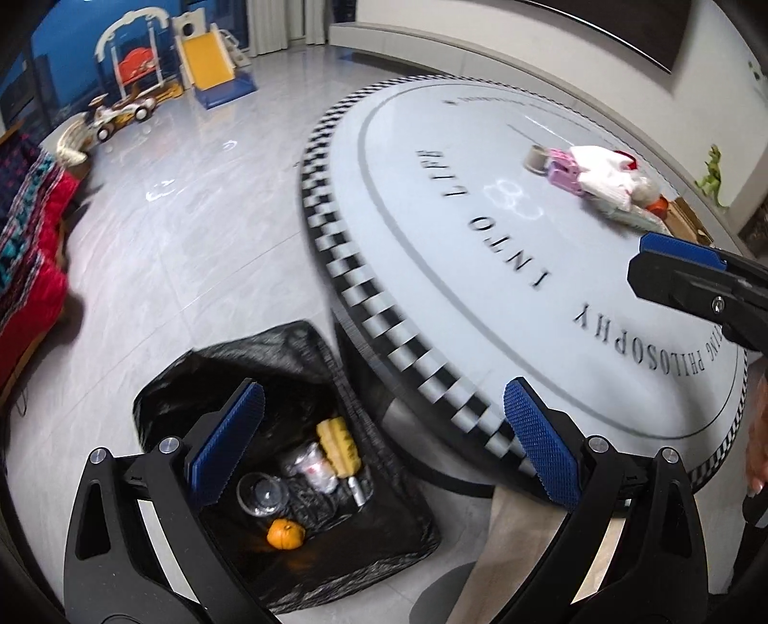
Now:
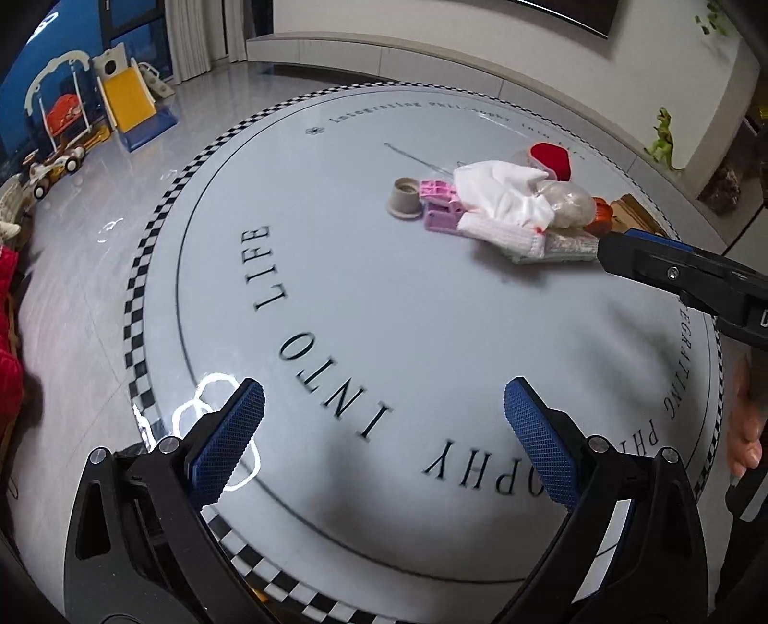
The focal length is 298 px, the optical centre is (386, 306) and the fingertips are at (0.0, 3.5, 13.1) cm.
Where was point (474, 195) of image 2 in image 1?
[587, 163]
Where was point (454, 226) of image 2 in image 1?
[571, 183]
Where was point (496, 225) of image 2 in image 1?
[602, 182]
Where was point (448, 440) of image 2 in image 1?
[585, 303]
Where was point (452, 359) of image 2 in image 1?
[581, 257]
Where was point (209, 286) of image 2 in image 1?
[398, 175]
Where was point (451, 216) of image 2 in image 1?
[569, 176]
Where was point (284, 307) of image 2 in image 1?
[468, 199]
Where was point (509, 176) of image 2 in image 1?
[608, 158]
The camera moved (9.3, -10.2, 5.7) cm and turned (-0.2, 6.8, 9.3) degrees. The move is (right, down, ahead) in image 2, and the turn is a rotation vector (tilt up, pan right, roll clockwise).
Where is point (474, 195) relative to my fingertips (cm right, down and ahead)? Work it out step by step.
Same point in image 1: (587, 163)
Lens distortion: too large to triangulate
Depth ~ 19.9 cm
Right of the camera ~ 6.4 cm
Down from the camera ~ -8.1 cm
From the fingertips = (right, down, depth) - fingertips = (6.4, -8.1, 19.9) - (0.0, 3.5, 13.1) = (6.4, -11.6, 6.8) cm
Between the fingers? no
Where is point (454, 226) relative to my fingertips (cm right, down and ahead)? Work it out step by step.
Same point in image 1: (571, 183)
Lens distortion: too large to triangulate
Depth ~ 23.4 cm
Right of the camera ~ 5.6 cm
Down from the camera ~ -6.6 cm
From the fingertips = (right, down, depth) - fingertips = (5.6, -6.6, 23.4) - (0.0, 3.5, 13.1) = (5.6, -10.1, 10.3) cm
Between the fingers? no
